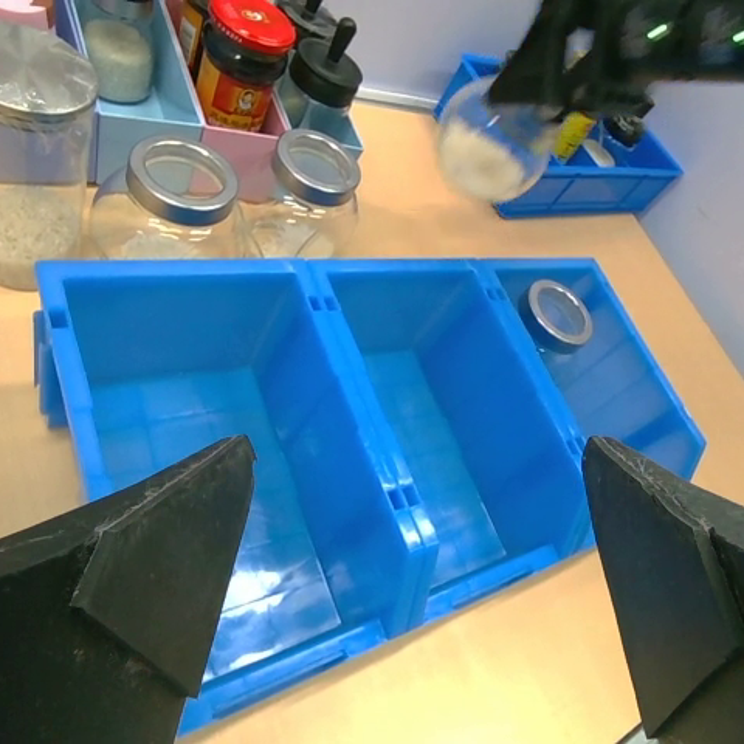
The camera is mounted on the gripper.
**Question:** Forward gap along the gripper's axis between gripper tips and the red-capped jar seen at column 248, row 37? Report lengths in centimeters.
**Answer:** 39.8 cm.

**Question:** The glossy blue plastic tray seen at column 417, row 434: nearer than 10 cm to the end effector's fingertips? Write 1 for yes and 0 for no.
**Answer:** 0

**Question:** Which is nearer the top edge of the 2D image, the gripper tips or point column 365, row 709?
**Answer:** The gripper tips.

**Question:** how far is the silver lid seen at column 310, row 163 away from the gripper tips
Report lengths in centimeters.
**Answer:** 37.2 cm.

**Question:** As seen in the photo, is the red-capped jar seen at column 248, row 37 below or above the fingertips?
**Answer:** Above.

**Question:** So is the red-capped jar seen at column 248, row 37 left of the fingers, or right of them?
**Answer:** Left.

